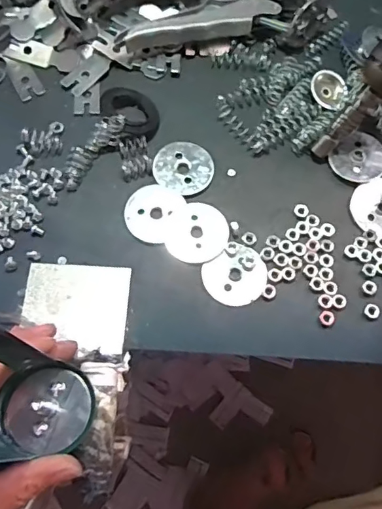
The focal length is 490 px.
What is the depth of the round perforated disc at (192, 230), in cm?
36.1
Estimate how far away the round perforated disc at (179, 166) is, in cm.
38.0
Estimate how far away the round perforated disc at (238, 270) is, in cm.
35.2
